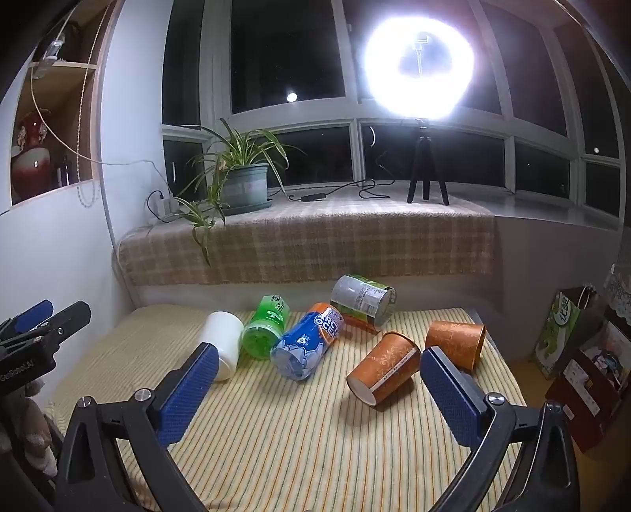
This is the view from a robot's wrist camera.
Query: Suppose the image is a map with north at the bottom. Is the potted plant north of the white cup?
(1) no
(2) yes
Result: 1
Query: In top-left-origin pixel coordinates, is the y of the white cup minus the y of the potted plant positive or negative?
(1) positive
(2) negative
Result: 1
